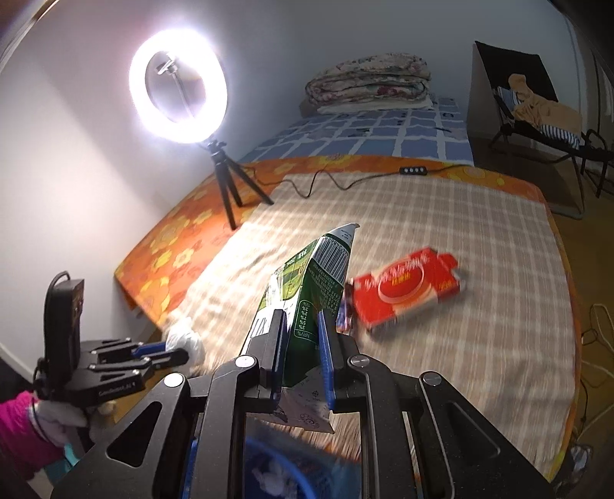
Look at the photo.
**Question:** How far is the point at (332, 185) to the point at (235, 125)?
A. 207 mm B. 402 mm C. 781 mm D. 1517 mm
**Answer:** C

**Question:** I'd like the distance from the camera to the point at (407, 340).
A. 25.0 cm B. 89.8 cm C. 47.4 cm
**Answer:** A

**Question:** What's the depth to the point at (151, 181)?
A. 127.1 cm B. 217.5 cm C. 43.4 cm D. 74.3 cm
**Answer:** D

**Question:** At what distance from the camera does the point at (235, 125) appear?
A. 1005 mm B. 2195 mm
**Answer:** A

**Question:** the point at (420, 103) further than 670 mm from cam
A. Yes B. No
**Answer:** A

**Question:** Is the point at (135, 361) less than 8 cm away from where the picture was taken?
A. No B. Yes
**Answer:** A

